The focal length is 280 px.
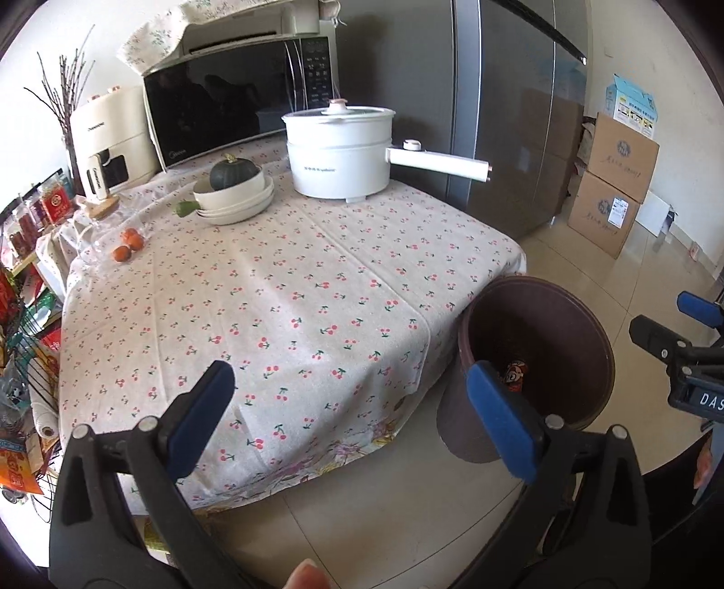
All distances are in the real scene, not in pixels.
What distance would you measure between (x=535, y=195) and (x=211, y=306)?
1.00 meters

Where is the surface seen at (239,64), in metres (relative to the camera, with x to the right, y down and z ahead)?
(-0.244, -0.489, 0.434)

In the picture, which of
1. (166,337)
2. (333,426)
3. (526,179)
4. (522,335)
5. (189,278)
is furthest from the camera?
(526,179)

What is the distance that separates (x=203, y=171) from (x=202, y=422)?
26.24 inches

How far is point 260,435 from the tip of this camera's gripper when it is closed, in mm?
170

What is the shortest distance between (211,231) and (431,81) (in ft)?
1.95

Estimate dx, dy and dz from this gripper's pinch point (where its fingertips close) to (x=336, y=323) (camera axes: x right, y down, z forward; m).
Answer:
(-0.014, 0.007, 0.172)

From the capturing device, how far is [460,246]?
0.41 m

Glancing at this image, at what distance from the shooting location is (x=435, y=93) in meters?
0.52

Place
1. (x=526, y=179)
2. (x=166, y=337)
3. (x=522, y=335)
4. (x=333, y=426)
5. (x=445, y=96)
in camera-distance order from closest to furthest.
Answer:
(x=333, y=426) → (x=166, y=337) → (x=522, y=335) → (x=445, y=96) → (x=526, y=179)

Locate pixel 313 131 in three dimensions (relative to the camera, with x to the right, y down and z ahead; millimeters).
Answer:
(-65, -276, 442)

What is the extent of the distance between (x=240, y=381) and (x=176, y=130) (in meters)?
0.55

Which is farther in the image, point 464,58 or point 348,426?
point 464,58

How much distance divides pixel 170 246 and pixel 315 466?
47.4 centimetres

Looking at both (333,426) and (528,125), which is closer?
(333,426)

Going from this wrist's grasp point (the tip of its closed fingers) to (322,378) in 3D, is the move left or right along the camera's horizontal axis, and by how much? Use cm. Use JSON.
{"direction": "left", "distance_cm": 2.6}

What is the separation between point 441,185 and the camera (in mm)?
649

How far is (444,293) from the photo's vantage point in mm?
329

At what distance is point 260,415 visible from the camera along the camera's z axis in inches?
9.14

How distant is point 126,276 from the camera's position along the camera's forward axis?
1.339ft

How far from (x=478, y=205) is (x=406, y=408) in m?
0.51

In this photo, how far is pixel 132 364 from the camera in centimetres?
26.9

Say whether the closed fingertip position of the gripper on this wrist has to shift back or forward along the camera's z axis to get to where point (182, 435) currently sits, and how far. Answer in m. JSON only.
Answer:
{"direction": "back", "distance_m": 0.067}

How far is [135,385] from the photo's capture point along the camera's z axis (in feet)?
0.81

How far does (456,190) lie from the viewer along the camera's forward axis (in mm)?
613

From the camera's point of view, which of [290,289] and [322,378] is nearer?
[322,378]

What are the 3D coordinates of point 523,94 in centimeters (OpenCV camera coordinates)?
(43.6, -47.8, 47.2)
